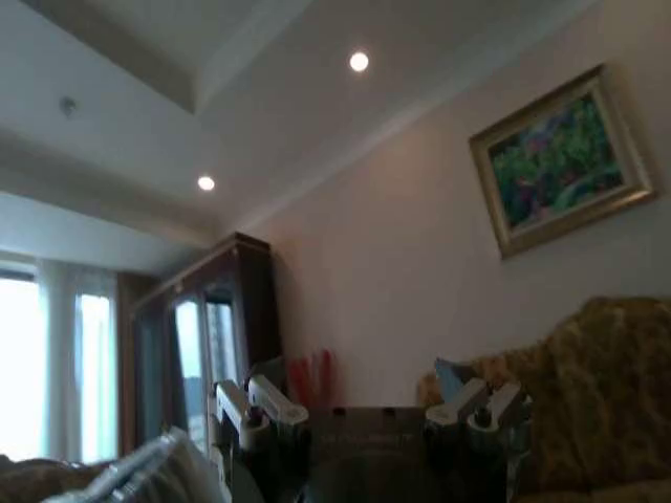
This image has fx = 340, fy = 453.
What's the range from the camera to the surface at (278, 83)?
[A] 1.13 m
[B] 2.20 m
B
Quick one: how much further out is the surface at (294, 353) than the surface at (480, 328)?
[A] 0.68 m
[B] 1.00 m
A
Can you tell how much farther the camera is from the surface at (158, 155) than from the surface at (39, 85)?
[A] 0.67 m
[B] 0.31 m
A
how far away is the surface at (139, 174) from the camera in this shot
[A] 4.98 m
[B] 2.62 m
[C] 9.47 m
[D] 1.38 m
B
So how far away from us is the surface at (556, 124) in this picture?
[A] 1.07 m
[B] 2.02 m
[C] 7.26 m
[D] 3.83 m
B
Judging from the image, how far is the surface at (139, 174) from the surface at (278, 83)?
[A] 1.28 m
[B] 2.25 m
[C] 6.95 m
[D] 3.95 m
A
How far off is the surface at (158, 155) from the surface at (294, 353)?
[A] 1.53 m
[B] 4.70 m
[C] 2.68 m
A
